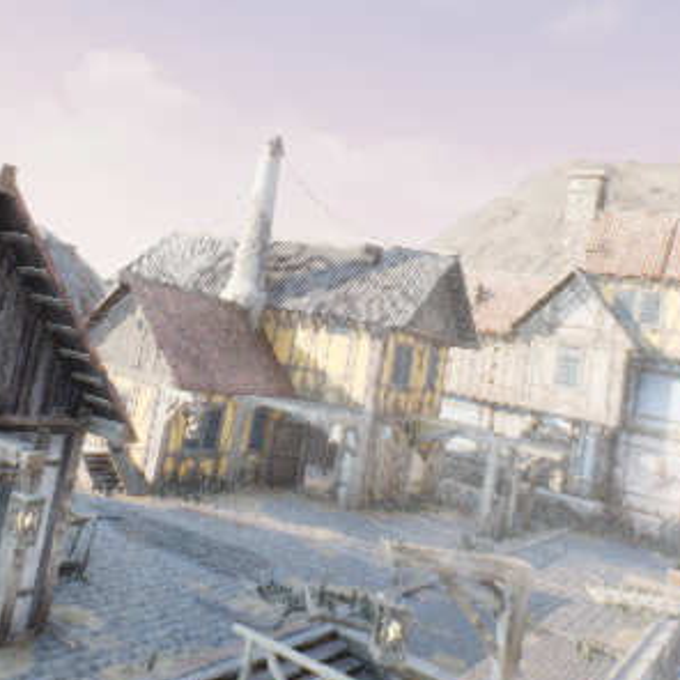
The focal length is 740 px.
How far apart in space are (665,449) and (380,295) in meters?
13.6

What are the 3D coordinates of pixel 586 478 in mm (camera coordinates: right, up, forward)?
(9179, -5129, 32075)

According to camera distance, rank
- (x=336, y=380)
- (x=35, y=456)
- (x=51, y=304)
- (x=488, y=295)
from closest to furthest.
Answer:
(x=35, y=456)
(x=51, y=304)
(x=336, y=380)
(x=488, y=295)

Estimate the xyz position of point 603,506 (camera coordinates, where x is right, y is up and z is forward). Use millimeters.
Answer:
(9790, -6191, 32382)

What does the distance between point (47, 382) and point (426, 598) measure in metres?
10.7

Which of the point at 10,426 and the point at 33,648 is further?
the point at 33,648

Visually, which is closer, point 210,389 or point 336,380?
point 210,389

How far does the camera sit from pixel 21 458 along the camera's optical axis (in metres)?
7.78

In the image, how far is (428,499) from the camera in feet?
95.3

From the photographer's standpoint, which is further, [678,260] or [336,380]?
[678,260]

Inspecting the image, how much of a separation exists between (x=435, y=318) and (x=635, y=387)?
9678 mm

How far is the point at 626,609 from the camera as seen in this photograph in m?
19.9

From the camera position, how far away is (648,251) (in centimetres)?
3268

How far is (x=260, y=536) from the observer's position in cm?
1872

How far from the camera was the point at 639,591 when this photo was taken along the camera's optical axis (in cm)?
2265

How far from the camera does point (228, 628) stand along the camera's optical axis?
12593mm

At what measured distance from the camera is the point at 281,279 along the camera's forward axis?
27692mm

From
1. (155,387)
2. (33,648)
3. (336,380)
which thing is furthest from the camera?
(336,380)

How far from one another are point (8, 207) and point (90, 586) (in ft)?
24.4

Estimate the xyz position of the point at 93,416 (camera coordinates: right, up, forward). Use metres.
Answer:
(-3.54, -1.09, 10.23)

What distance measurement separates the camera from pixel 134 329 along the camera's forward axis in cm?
2137

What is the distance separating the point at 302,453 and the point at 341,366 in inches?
127

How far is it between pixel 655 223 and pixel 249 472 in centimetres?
2060
